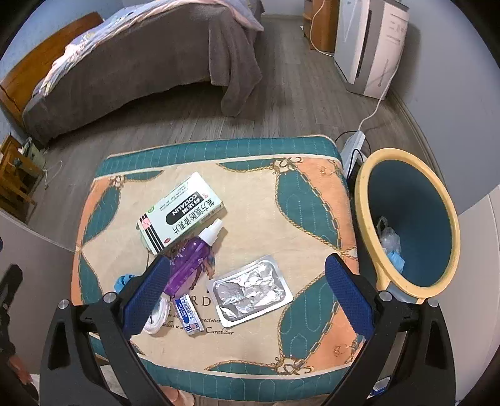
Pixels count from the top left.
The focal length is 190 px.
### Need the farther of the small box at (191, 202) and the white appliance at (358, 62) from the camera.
white appliance

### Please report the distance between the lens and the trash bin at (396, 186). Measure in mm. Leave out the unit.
314

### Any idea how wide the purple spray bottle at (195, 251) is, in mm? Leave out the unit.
32

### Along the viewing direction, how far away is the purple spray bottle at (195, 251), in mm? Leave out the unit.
238

